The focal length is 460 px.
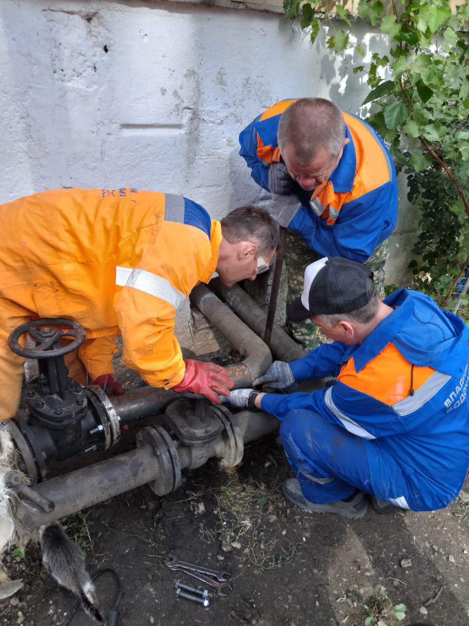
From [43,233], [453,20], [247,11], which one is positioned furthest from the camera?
[453,20]

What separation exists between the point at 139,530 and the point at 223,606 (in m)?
0.54

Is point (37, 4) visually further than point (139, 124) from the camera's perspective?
No

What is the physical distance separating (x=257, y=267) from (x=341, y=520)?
4.66ft

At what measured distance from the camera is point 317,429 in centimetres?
220

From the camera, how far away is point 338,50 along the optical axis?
116 inches

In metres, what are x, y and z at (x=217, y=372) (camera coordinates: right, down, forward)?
(-0.08, 0.28, 2.12)

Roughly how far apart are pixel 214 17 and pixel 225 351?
2305mm

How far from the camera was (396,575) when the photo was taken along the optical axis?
7.21 feet

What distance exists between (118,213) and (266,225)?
656 millimetres

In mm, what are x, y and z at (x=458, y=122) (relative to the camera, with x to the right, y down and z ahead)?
(1714, -1456, 3496)

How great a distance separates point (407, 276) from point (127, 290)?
149 inches

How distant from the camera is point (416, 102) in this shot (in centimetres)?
309

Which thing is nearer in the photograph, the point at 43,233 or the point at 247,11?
the point at 43,233

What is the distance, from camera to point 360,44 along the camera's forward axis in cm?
326

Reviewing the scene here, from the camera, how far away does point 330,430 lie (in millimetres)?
2191

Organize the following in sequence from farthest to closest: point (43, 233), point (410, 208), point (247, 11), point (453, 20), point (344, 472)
point (410, 208) > point (453, 20) > point (247, 11) > point (344, 472) > point (43, 233)

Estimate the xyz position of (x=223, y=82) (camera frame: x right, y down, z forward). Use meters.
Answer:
(-0.06, -1.37, 2.72)

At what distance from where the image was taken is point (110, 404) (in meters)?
2.17

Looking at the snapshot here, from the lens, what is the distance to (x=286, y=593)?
81.7 inches

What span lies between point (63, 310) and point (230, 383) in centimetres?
81

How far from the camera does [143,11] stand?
2.27 meters
